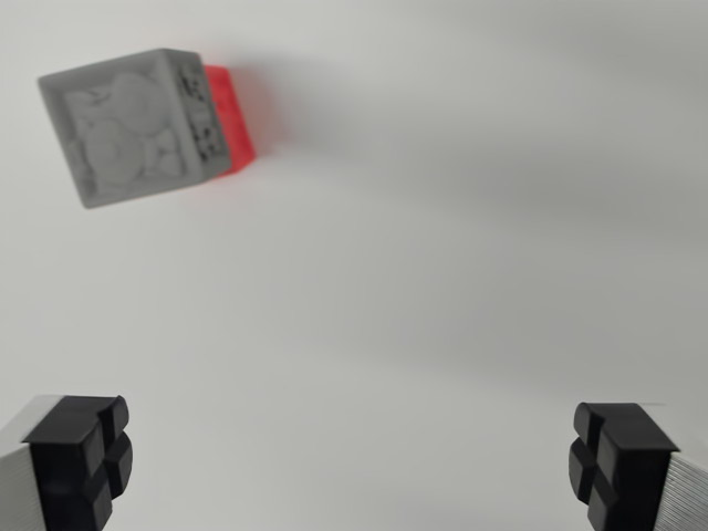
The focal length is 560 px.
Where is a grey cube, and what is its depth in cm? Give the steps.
Pixel: (134, 116)
Edge pixels: (61, 144), (213, 106)
Apparent size = sqrt((213 - 61)**2 + (144 - 106)**2) = 157 px
Actual size ~ 6.9 cm
Depth = focal length * actual size / apparent size = 560 * 6.9 / 157 = 24.6 cm
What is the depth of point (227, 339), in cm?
37.3
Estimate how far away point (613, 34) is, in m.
0.314
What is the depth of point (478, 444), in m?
0.395
